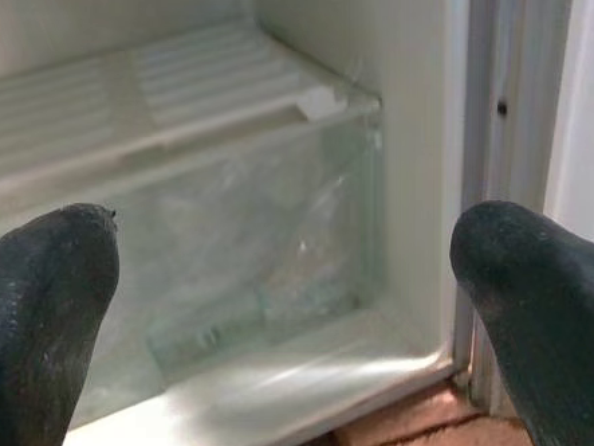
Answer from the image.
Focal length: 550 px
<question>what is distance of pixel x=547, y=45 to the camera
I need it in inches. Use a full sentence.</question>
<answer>The range from the camera to pixel x=547, y=45 is 11.1 in.</answer>
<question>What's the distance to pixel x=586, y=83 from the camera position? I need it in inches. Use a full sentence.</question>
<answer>The camera depth at pixel x=586, y=83 is 10.5 in.</answer>
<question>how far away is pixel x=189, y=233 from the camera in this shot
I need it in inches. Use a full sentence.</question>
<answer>In camera coordinates, pixel x=189, y=233 has a depth of 16.8 in.</answer>
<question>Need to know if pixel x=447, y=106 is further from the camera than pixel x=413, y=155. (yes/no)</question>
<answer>No.</answer>
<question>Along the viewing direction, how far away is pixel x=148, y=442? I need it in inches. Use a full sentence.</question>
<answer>The distance from the camera to pixel x=148, y=442 is 18.0 in.</answer>
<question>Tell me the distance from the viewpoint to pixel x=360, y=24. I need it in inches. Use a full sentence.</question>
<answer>In this image, the depth of pixel x=360, y=24 is roughly 16.2 in.</answer>
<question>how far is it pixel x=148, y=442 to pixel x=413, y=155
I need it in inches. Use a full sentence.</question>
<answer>The distance from pixel x=148, y=442 to pixel x=413, y=155 is 12.6 in.</answer>
